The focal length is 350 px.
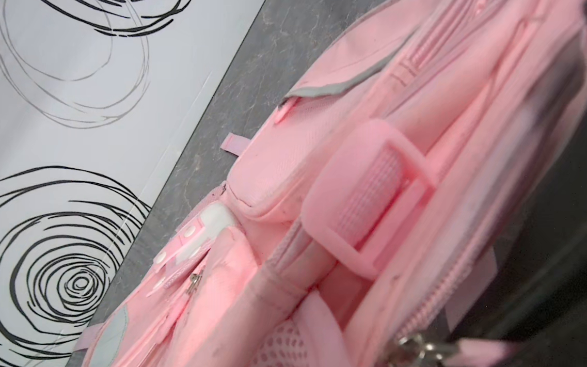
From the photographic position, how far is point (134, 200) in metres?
0.568

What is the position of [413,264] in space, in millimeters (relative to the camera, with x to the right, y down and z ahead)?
(28, 17, 77)

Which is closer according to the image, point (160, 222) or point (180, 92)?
point (160, 222)

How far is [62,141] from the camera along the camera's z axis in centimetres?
50.0

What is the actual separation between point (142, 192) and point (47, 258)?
15.8 cm

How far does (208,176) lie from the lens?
49.6 cm

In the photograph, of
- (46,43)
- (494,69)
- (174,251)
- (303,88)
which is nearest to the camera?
(494,69)

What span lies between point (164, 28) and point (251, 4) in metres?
0.198

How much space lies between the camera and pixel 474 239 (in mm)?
80

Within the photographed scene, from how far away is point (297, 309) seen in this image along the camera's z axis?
90mm

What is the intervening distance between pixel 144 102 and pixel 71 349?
1.213 feet

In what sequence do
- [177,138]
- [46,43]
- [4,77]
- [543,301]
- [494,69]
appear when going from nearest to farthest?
[543,301] → [494,69] → [4,77] → [46,43] → [177,138]

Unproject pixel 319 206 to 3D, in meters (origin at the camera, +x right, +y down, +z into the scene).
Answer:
(0.006, 0.006, 0.084)

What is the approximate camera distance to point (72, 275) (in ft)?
1.660

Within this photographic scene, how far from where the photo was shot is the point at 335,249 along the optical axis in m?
0.084

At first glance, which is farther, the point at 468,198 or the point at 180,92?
the point at 180,92

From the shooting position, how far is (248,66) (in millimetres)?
598

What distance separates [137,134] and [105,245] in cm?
17.0

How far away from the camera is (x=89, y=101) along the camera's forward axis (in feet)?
1.717

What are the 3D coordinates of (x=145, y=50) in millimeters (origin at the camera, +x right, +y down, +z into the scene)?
(-231, -191, 580)
